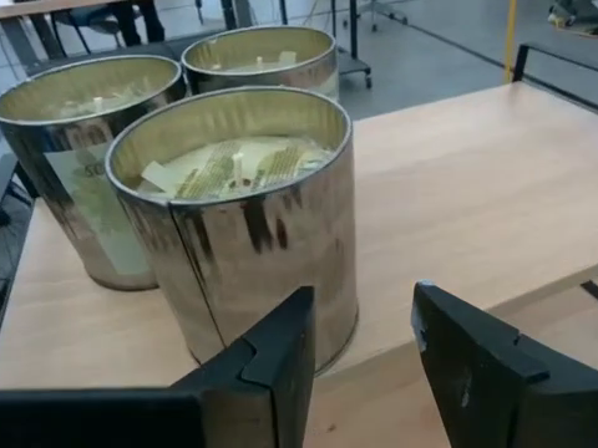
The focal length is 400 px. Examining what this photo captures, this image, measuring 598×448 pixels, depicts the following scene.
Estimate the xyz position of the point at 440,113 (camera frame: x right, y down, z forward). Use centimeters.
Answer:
(11.5, -8.9, 32.0)

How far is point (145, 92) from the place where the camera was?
0.638 ft

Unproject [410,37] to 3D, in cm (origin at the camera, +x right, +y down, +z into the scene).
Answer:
(96.2, -160.3, 342.0)

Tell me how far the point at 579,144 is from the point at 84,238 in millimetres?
311

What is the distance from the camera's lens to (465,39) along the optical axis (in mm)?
3150

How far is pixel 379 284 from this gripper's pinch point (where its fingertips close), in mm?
84

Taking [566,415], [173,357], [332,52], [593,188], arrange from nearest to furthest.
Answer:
[566,415] < [173,357] < [332,52] < [593,188]

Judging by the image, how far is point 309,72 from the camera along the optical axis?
181 millimetres

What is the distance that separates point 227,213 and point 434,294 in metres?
0.057

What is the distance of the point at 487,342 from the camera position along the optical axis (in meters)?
0.068

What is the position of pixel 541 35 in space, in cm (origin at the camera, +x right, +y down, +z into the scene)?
(187.1, -145.8, 299.2)

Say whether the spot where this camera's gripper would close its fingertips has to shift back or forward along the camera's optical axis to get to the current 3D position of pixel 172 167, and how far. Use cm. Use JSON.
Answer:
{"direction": "forward", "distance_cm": 4.4}

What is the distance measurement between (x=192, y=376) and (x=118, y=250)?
0.143 m

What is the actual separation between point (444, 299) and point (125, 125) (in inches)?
5.08

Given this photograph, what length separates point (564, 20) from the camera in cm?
320.2

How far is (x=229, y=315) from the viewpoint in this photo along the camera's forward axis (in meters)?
0.133

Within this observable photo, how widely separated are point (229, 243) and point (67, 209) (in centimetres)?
10.1

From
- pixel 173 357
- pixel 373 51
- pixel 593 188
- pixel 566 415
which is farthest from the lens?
pixel 373 51

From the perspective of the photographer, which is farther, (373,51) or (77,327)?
(373,51)

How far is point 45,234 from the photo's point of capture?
0.245m

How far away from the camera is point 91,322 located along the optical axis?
188 millimetres

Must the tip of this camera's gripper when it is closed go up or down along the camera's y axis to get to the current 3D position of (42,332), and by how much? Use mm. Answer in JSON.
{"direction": "down", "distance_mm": 29}

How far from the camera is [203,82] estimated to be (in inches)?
6.78

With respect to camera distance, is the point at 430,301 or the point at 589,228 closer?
the point at 430,301

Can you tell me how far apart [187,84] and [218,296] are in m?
0.099

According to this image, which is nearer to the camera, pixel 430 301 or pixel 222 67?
pixel 430 301

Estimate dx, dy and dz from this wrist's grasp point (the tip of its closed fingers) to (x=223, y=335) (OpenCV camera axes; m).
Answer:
(-0.043, 0.018, 0.033)
